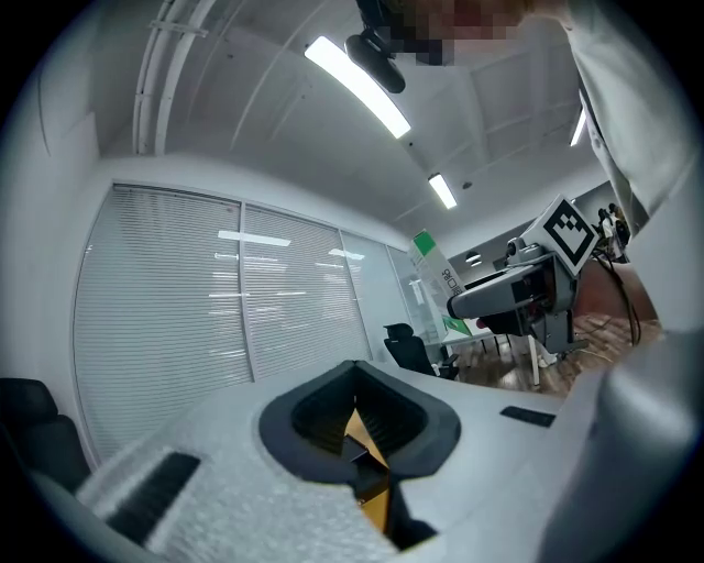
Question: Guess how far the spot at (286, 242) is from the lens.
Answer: roughly 1.31 m

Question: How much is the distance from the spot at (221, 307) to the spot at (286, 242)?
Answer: roughly 0.72 m

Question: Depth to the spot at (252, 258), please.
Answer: roughly 1.06 m

